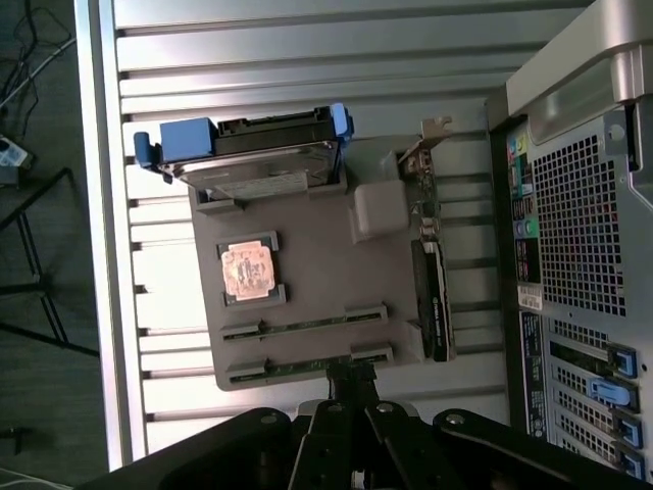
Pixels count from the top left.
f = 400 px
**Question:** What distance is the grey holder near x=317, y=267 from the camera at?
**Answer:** Around 36.2 cm.

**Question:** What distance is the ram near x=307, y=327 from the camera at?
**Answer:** Around 33.6 cm.

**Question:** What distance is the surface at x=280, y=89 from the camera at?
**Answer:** Around 37.1 cm.

